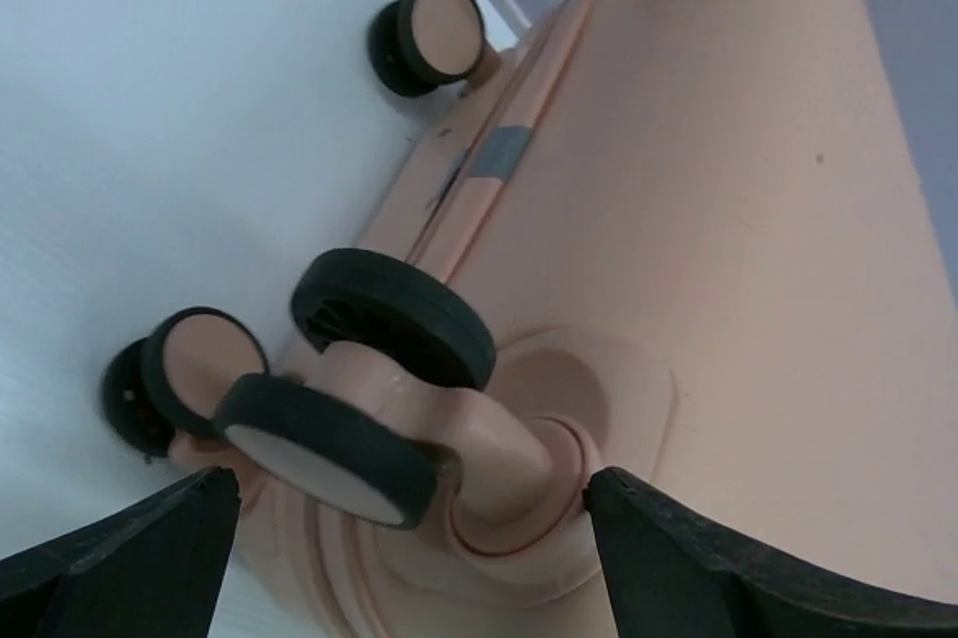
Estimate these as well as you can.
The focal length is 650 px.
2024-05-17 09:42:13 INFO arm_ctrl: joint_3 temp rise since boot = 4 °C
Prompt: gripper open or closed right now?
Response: It's open, with a wide gap between the two fingers.

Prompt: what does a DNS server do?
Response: It translates domain names into IP addresses.

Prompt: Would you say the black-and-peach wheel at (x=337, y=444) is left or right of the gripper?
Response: left

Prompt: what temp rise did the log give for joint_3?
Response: 4 °C

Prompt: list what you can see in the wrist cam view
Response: A peach suitcase with black-rimmed wheels, a pale white surface, and two dark gripper fingers.

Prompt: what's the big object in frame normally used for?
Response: carrying clothes and belongings when travelling

